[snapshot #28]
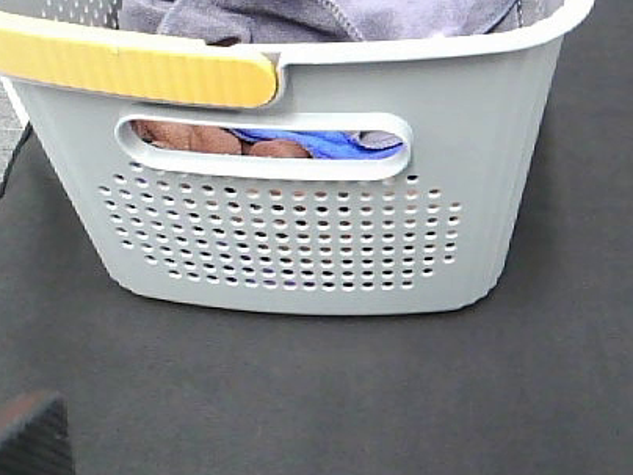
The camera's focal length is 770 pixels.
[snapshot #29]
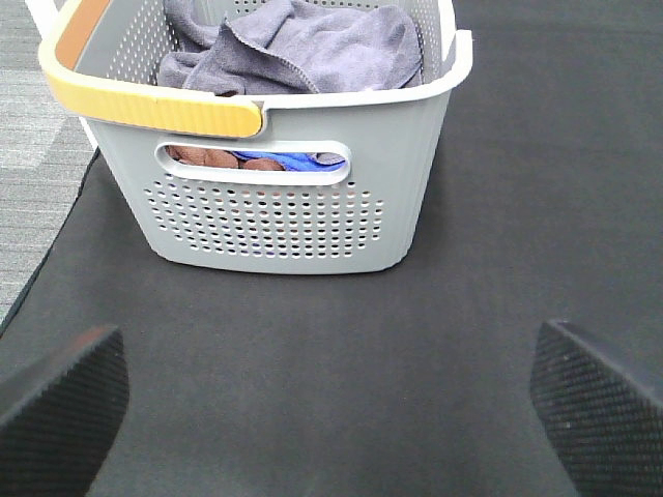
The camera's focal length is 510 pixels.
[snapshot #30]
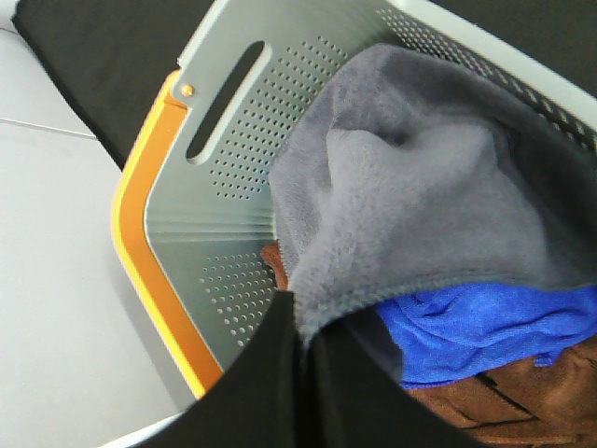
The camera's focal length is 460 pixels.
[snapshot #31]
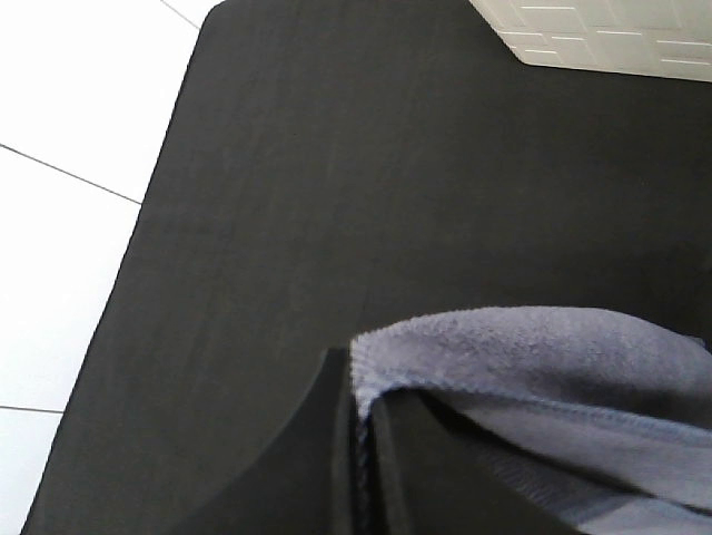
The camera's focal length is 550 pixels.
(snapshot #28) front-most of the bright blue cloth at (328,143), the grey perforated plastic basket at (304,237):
the grey perforated plastic basket
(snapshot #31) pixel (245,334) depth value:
764 mm
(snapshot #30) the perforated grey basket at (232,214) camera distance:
457 mm
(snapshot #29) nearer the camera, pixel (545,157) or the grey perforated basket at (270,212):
the grey perforated basket at (270,212)
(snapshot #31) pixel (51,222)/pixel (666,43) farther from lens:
pixel (51,222)
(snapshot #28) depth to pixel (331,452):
382 mm
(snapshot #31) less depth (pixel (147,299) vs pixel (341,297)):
pixel (341,297)
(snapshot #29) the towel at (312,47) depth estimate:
512 mm
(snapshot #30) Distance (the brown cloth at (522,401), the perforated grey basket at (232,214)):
287 mm
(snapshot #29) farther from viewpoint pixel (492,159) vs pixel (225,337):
pixel (492,159)
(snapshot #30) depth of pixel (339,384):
76 mm
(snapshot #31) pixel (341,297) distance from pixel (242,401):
199 mm
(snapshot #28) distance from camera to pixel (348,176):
326 mm
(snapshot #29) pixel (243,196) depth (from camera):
344 mm
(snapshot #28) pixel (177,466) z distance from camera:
383 mm
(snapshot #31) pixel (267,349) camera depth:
731 mm
